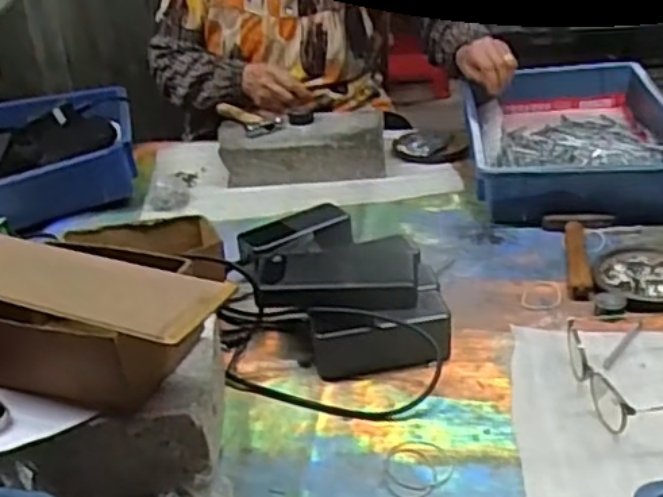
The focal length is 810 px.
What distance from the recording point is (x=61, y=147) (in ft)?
3.90

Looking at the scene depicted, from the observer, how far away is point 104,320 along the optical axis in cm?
57.2

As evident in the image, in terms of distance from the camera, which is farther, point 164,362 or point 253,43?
point 253,43

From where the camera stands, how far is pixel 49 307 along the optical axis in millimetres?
591

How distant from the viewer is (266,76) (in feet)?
3.96

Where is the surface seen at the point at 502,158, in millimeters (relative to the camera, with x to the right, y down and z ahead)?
(221, -116, 1029)

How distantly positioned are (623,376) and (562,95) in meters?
0.68

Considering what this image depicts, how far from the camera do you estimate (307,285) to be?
2.449 ft

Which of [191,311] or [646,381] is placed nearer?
[191,311]

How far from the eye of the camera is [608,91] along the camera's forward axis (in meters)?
1.25

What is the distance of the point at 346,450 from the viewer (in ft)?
2.16

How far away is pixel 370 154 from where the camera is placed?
1.06 m

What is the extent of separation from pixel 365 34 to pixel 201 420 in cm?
87.8

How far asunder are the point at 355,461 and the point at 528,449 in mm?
138

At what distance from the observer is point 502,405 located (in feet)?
2.26

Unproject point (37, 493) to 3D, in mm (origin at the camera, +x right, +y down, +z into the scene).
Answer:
(-199, 166, 558)

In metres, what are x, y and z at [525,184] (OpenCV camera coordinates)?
(0.229, -0.076, 0.941)

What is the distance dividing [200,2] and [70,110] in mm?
264

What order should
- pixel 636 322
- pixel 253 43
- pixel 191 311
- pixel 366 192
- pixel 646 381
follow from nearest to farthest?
1. pixel 191 311
2. pixel 646 381
3. pixel 636 322
4. pixel 366 192
5. pixel 253 43

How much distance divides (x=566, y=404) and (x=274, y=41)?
0.83 meters

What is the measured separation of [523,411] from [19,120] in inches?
34.72

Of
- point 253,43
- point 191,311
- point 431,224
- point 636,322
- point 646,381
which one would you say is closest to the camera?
point 191,311
